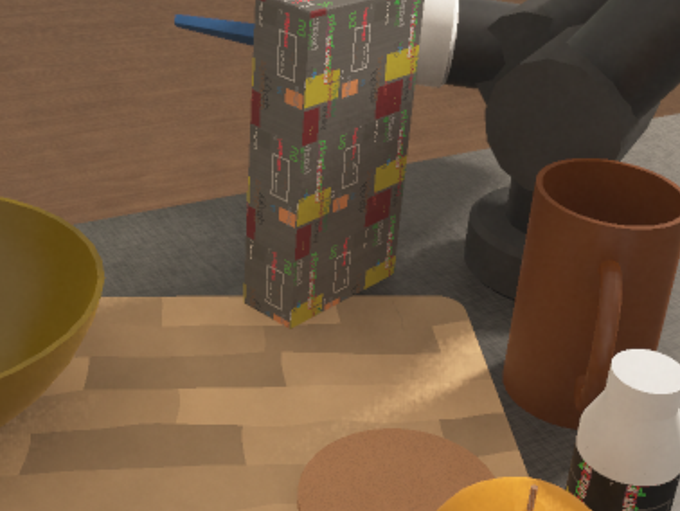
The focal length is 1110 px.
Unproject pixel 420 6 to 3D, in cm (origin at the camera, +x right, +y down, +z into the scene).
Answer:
(4.2, -13.2, 58.2)

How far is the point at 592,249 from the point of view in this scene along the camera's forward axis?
49.9 cm

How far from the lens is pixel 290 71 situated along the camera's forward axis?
0.542 meters

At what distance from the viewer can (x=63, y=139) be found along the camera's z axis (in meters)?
2.392

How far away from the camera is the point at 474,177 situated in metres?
0.795

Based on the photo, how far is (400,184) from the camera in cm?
63.4

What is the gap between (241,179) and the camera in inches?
90.30

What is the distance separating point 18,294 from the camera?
1.884 feet

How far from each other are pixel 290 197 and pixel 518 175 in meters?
0.136

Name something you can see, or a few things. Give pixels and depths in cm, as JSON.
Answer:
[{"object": "coaster", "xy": [382, 493], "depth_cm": 49.3}, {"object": "bottle", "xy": [632, 457], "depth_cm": 42.1}, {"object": "box", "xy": [328, 139], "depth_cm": 56.8}]

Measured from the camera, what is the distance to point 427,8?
2.352ft

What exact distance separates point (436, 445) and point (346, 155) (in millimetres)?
160

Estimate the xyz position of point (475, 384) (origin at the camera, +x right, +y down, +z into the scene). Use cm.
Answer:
(7.1, 6.7, 57.5)

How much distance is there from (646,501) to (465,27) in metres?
0.382
